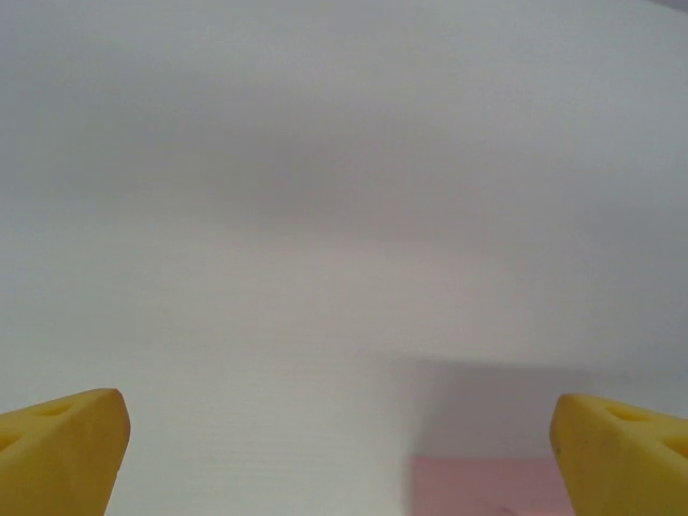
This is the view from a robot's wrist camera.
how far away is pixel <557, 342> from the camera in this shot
324 mm
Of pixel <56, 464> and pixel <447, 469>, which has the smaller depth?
pixel <56, 464>
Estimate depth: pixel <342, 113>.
315 mm
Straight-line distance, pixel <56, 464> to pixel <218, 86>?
273 mm
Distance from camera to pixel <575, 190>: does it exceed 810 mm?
no
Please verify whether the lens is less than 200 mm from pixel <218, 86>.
no
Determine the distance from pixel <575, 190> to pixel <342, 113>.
214 mm
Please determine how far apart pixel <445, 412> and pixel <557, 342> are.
111 mm
